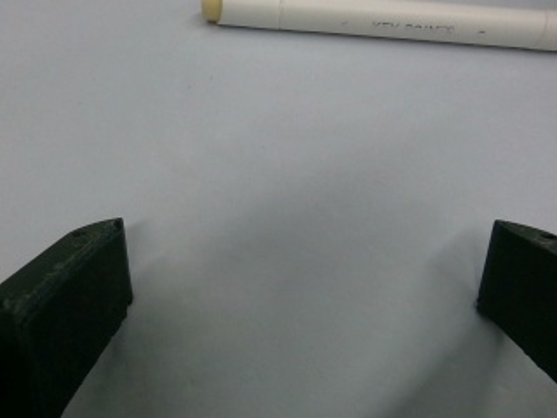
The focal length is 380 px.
Input: quick check: point [514, 307] or the white marker @ [415, 23] closer to cam?
Output: point [514, 307]
Input: Which object has the greater depth, point [536, 340] or point [282, 124]?
Output: point [282, 124]
Input: Give me the range from the camera to point [434, 366].
Output: 9.3 cm
Input: How far apart are point [434, 366] and the white marker @ [415, 23] in real space, point to point?
Output: 11.1 cm
Input: Point [4, 93] is how far from the camera?
Output: 12.9 cm
Input: quick q: point [108, 53] farther from cam than point [348, 258]?
Output: yes
Input: Can you estimate how far point [4, 93] is from point [108, 53]?
Output: 3.8 cm
